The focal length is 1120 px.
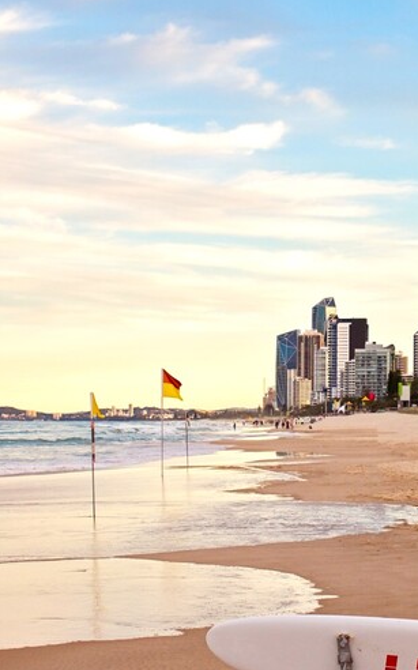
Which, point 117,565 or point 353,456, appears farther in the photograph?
point 353,456

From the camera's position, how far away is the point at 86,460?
52.7 metres

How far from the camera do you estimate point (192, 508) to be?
23693 mm

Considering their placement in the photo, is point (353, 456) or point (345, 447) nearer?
point (353, 456)

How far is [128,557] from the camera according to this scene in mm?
15304

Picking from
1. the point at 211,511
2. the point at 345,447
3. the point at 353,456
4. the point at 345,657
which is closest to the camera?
the point at 345,657

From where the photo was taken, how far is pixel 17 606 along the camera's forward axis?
1161 centimetres

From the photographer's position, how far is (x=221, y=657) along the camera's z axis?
21.1 feet

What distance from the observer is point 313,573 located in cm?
1339

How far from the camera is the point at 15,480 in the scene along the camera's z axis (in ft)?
123

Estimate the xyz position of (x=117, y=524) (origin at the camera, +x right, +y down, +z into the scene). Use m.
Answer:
(-1.64, 3.42, 20.16)

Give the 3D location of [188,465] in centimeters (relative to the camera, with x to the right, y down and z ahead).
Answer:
(-84, 531, 4575)

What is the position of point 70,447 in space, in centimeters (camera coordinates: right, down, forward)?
(-923, 748, 7427)

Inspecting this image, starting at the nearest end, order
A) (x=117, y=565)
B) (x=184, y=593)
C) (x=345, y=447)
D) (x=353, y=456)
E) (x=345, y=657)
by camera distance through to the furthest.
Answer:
1. (x=345, y=657)
2. (x=184, y=593)
3. (x=117, y=565)
4. (x=353, y=456)
5. (x=345, y=447)

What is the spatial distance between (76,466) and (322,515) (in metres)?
27.0

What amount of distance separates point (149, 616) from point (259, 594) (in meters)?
1.54

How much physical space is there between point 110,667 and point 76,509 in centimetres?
1529

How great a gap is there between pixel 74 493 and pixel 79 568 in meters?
15.2

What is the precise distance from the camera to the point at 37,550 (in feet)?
54.0

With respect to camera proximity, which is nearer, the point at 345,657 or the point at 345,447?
the point at 345,657

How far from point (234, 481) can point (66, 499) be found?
7460mm

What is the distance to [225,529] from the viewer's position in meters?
19.2

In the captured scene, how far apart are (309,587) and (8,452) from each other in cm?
5627
